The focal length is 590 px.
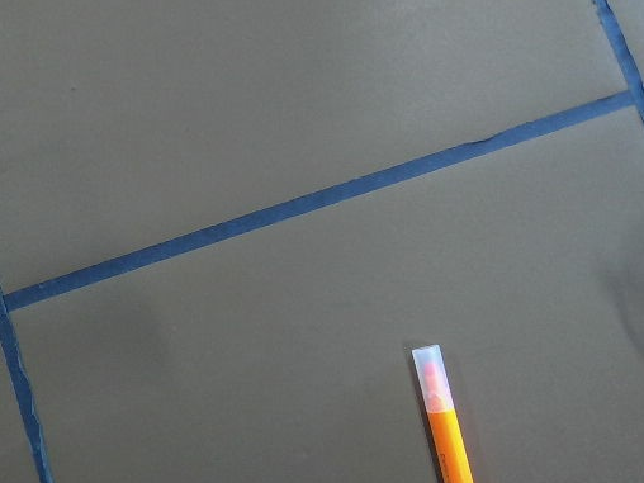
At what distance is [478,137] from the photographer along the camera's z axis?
1.181 ft

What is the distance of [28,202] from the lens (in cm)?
34.3

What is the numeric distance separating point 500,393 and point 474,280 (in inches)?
2.60

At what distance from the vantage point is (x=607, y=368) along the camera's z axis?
13.49 inches

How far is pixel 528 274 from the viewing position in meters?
0.35

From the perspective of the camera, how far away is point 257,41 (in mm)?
364

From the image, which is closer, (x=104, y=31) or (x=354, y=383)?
(x=354, y=383)

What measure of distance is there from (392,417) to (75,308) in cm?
19.3

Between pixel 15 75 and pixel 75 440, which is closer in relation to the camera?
pixel 75 440

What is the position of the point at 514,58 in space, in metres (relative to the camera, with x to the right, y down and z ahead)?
(0.117, -0.111, 0.368)

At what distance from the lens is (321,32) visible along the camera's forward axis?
1.201 ft

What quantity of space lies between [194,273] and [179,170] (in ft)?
0.20

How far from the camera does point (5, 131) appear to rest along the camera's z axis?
1.145 feet

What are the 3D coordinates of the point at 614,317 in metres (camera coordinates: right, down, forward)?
(0.170, 0.044, 0.347)

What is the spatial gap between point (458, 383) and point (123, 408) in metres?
0.19

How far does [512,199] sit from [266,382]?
0.591 ft

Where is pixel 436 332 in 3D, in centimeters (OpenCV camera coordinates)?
(6.6, 5.3, 34.2)

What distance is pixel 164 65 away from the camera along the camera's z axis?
0.36 m

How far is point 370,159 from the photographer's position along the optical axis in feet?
1.17

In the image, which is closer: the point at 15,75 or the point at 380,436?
the point at 380,436

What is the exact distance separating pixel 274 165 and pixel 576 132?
0.18 m
